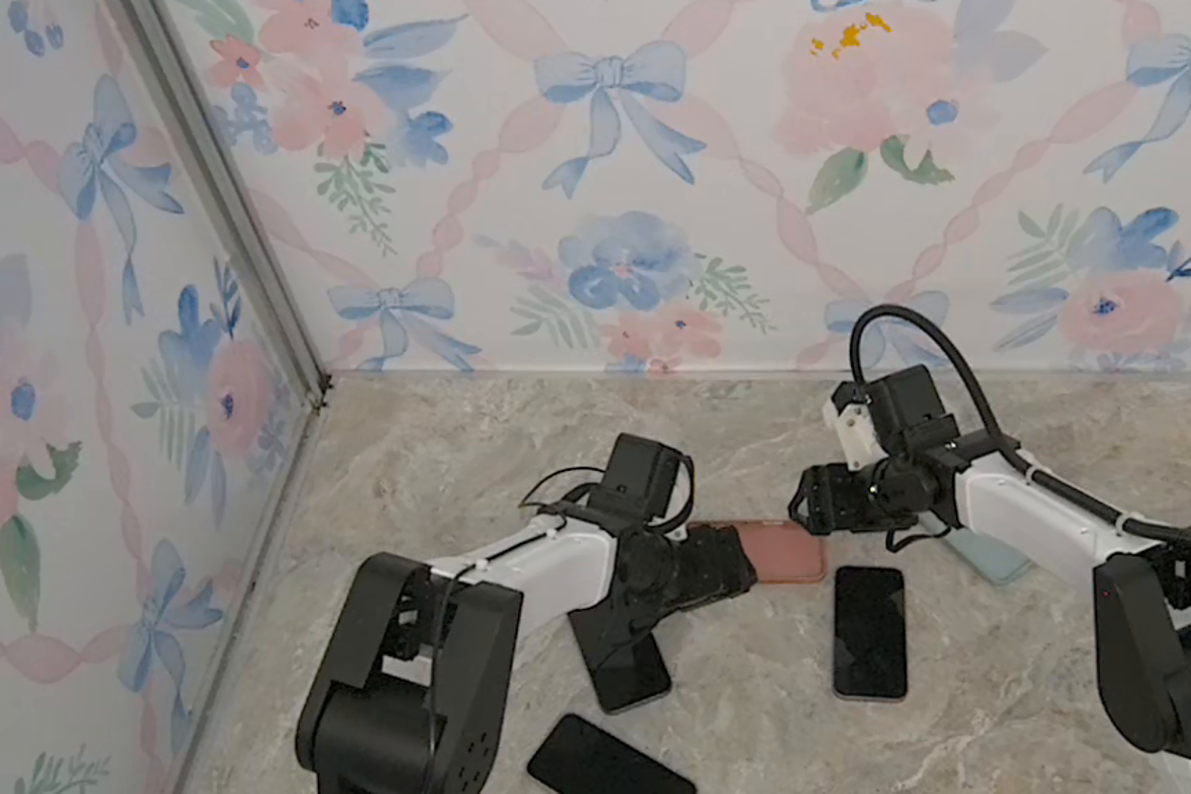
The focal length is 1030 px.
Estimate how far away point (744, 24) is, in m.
0.940
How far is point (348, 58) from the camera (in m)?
0.960
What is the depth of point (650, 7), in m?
0.932
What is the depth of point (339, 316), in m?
1.200
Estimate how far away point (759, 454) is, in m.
1.166
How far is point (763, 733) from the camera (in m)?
0.952
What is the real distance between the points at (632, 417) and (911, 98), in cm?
46.1
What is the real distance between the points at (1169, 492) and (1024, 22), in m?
0.516
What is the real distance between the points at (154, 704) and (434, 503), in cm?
32.3
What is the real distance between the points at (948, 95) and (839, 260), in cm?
21.6
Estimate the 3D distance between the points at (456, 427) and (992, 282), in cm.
63.4
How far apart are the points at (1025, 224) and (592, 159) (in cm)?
46.4
